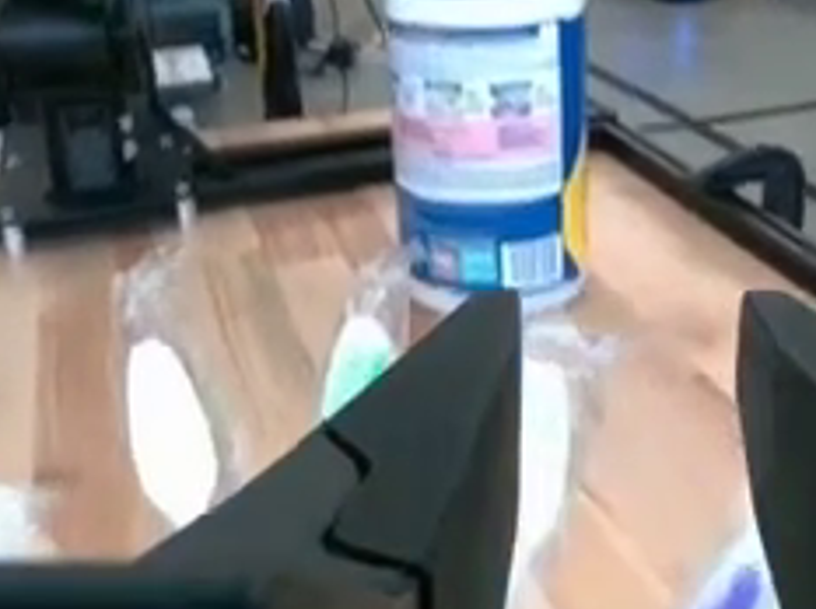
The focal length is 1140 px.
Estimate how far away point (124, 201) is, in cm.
75.0
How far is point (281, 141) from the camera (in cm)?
85.0
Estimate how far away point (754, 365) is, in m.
0.099
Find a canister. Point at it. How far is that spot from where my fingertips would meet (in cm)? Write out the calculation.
Where the fingertips would meet: pixel (631, 335), depth: about 10.9 cm
Canister: pixel (485, 92), depth: about 57.1 cm
Forward = object depth - fingertip depth = 57.1 - 10.9 = 46.2 cm
Right of the fingertips: about -2.8 cm
Down from the fingertips: about -4.3 cm
Total distance = sqrt(forward^2 + right^2 + down^2) = sqrt(46.2^2 + (-2.8)^2 + (-4.3)^2) = 46.5 cm
